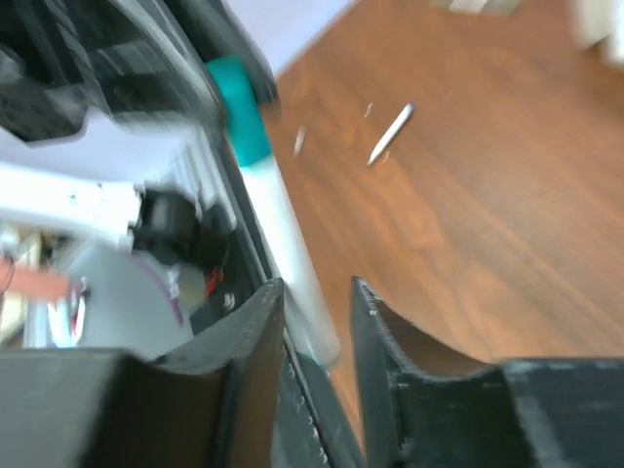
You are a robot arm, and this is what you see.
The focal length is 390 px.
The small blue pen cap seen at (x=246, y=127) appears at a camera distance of 122 mm.
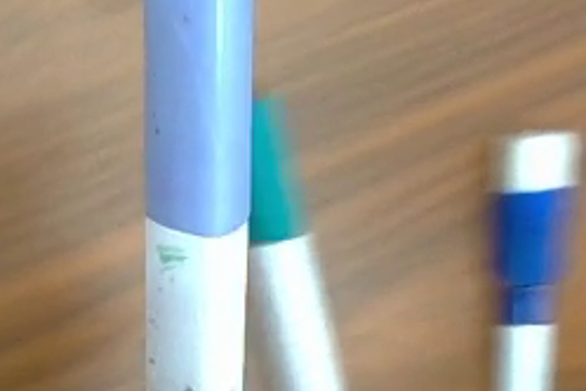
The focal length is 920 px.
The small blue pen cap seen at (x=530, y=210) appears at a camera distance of 219 mm.
